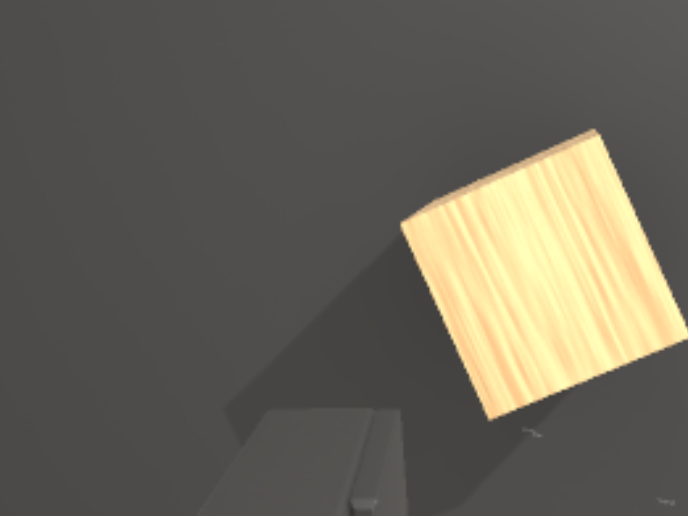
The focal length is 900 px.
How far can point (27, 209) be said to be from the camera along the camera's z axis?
0.588 feet

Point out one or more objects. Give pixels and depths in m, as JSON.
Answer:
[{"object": "block", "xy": [544, 275], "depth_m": 0.126}]

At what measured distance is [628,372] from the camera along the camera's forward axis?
0.511 ft

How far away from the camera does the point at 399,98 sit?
158mm

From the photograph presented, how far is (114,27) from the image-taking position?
6.65 inches

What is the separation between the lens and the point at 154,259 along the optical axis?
175 mm

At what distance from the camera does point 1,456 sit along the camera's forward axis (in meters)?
0.189
